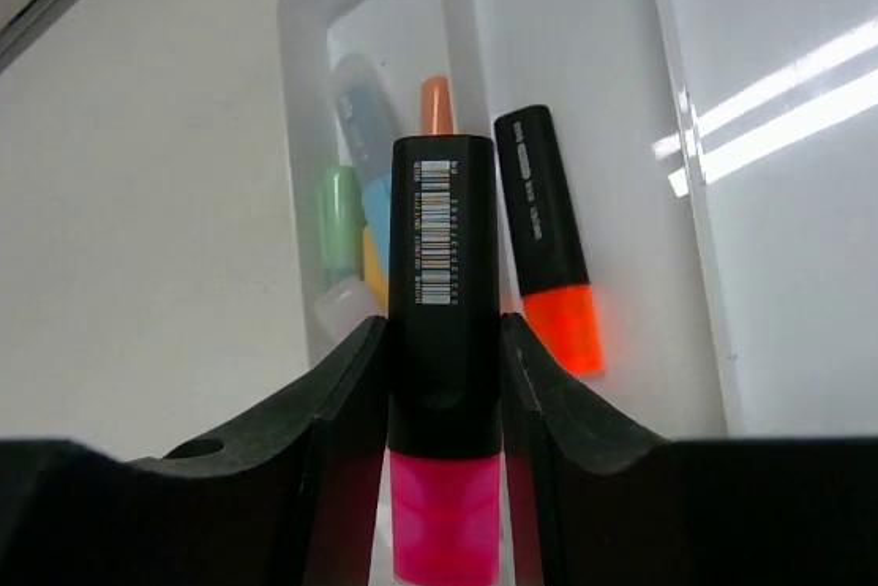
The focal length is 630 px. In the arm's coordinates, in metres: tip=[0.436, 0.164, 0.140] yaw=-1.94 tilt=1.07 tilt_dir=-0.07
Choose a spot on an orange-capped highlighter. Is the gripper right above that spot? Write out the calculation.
Orange-capped highlighter: at (555, 289)
Where the gripper would land: (447, 328)
Error right in the picture ≈ -0.006 m, ignoring height (the point only appears right of the landing spot because of the viewpoint)
Error up in the picture ≈ 0.014 m
Picture right, in the arm's axes = (cos(yaw), sin(yaw)) = (cos(-1.94), sin(-1.94)) = (-0.361, -0.933)
Picture up, in the arm's axes = (-sin(yaw), cos(yaw)) = (0.933, -0.361)
Move = error right × picture right + error up × picture up = -0.006 × (-0.361, -0.933) + 0.014 × (0.933, -0.361) = (0.015, 0.001) m
Target = tip + move = (0.436, 0.164) + (0.015, 0.001) = (0.451, 0.165) m
Length of the move = √(0.015² + 0.001²) = 0.015 m
Lined up (within 0.02 m)? 0.015 < 0.02, so yes
